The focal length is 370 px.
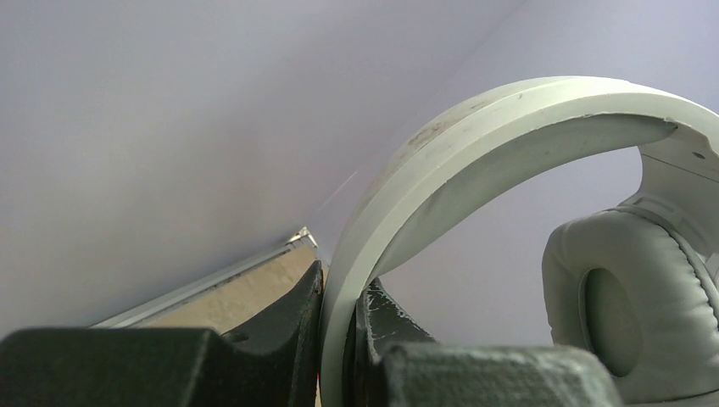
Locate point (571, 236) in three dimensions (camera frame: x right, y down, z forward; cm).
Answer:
(10.1, 1.4, 17.6)

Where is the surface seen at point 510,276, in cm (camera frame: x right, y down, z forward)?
(28.1, 13.4, 69.9)

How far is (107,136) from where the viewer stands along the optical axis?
27.0cm

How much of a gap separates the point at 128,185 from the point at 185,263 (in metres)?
0.26

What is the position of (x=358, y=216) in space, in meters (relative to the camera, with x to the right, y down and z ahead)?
(-0.002, 0.003, 0.108)

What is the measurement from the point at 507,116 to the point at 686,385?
0.13 metres

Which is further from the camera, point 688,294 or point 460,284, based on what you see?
point 460,284

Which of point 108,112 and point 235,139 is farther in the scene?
point 235,139

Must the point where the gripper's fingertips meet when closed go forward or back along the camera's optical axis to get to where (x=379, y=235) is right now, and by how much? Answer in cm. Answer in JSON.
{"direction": "back", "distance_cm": 5.1}

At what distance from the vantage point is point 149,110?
0.28 metres

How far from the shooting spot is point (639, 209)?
15.7 centimetres

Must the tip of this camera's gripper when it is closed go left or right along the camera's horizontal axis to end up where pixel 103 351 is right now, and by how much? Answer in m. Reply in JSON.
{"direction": "left", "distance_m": 0.016}

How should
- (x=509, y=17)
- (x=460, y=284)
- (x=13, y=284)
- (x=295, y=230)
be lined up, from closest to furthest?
(x=13, y=284) < (x=509, y=17) < (x=460, y=284) < (x=295, y=230)

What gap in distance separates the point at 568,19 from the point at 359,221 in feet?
2.10

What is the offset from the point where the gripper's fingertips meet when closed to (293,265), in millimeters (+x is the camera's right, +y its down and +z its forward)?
(-148, 103, 649)

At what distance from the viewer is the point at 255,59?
31.1cm

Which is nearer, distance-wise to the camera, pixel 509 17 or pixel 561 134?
pixel 561 134

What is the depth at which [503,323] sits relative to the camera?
0.72m

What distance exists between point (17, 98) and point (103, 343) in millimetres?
256

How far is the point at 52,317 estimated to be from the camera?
0.42 m

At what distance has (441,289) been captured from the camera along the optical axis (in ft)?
2.52

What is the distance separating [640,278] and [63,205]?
15.40 inches

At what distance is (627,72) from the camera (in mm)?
550

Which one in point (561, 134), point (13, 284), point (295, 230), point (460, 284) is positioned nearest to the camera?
point (561, 134)

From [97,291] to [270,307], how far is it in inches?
18.63

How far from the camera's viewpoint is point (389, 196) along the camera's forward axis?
0.10 m

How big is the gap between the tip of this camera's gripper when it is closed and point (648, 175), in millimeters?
134
